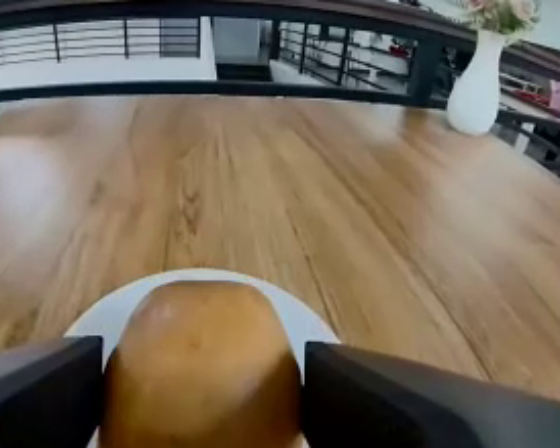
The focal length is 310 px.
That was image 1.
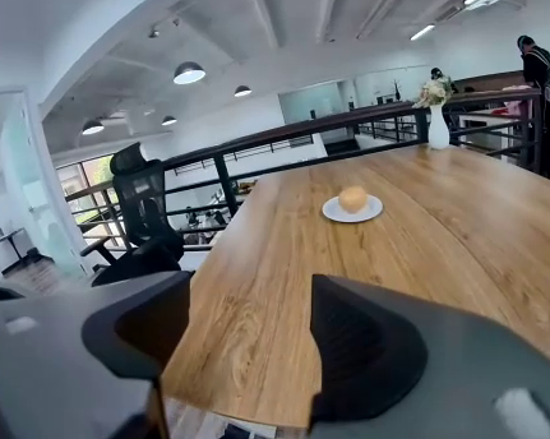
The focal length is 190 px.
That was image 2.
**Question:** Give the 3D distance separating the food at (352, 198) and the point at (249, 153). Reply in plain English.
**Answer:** The 3D distance between the food at (352, 198) and the point at (249, 153) comes to 6.131 m.

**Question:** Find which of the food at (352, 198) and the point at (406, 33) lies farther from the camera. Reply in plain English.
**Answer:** Comparing the point at (406, 33) and the food at (352, 198), the more distant object is the point at (406, 33).

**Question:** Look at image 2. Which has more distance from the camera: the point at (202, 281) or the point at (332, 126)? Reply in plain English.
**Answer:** Comparing the point at (332, 126) with the point at (202, 281), the object at greater depth is the point at (332, 126).

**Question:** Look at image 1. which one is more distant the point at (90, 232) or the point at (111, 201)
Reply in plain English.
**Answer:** Of the point at (90, 232) and the point at (111, 201), the more remote from the camera is the point at (111, 201).

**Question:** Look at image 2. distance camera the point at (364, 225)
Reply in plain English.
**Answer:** The estimated depth of the point at (364, 225) from the camera is 0.438 m.

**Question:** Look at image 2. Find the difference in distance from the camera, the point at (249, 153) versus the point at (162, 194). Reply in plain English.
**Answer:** The depth offset of the point at (249, 153) relative to the point at (162, 194) is 5.044 m.

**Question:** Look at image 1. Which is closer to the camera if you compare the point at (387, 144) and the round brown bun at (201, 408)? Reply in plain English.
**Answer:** Of the point at (387, 144) and the round brown bun at (201, 408), nearest the camera position is the round brown bun at (201, 408).

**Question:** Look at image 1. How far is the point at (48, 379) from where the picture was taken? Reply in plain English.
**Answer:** The image puts the point at (48, 379) at a depth of 0.055 m.

